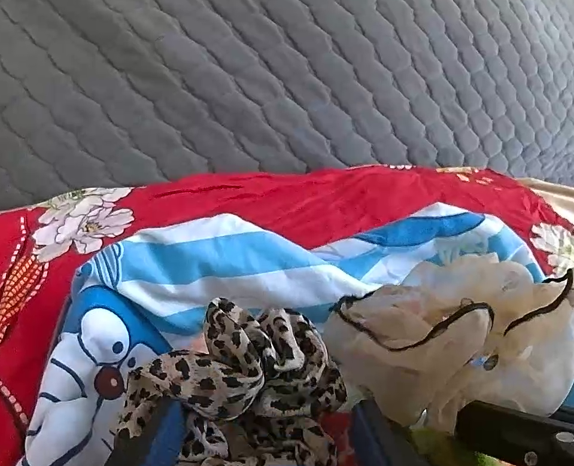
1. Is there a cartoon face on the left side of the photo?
Yes, there is a cartoon face on the left side.
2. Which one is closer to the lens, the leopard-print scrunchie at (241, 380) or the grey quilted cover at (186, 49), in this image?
the leopard-print scrunchie
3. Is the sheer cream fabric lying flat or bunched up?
It is bunched up.
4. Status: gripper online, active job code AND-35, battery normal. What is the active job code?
The active job code is AND-35.
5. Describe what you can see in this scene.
A leopard-print piece of gathered fabric and a sheer cream one sit in front of a blue and white striped cloth with a cartoon face on it. Behind them is a red fabric with pale flowers, and a grey quilted surface fills the background. Dark blurry shapes and a black part show at the bottom edge.
